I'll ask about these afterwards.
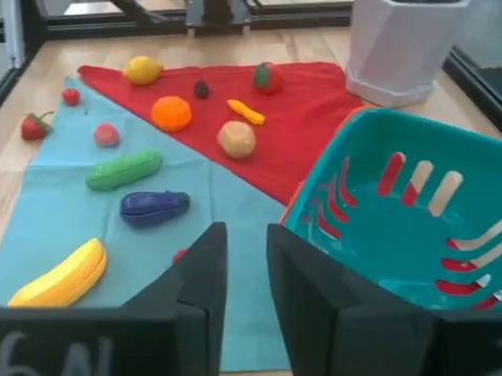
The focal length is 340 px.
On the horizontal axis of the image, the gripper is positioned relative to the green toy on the right.
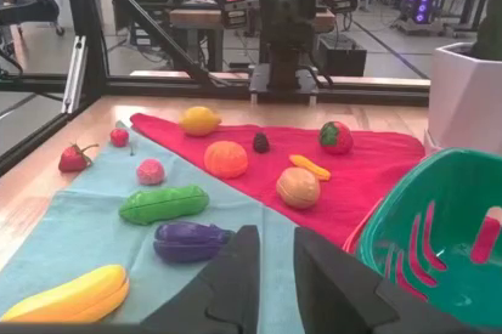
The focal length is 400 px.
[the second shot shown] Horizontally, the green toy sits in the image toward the left.
